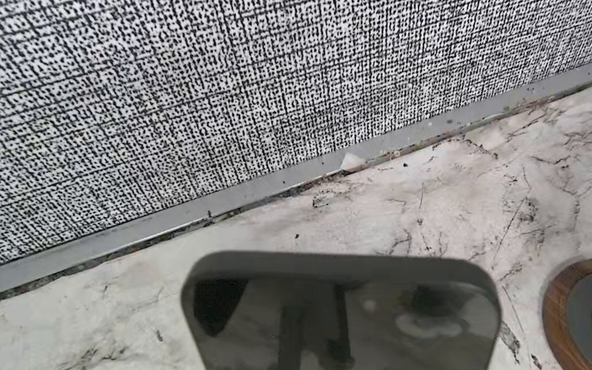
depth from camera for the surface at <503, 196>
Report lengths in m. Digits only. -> 0.302
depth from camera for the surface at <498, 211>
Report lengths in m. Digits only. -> 0.295
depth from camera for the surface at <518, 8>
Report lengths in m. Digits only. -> 0.327
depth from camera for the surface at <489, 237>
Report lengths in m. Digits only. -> 0.285
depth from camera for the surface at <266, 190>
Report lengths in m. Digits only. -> 0.346
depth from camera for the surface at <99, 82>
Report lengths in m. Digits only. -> 0.281
